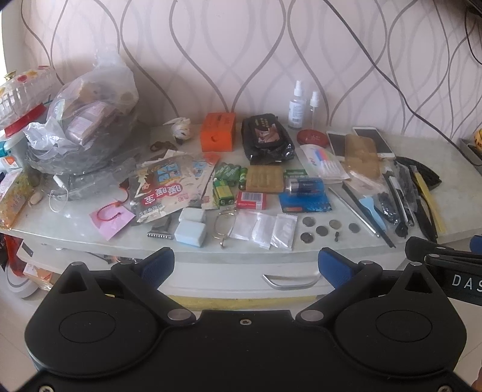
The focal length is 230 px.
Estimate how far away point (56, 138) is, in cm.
30.3
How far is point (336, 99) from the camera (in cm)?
51.5
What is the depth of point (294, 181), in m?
0.346
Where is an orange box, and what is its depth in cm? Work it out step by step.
Position in the image: (218, 128)
Endpoints: (200, 132), (235, 132)
Size in pixels = 235 - 200 = 35 px
True size ~ 6.9 cm
Distance from the camera = focal length * true size / size in pixels = 230 * 6.9 / 35 = 45.3 cm
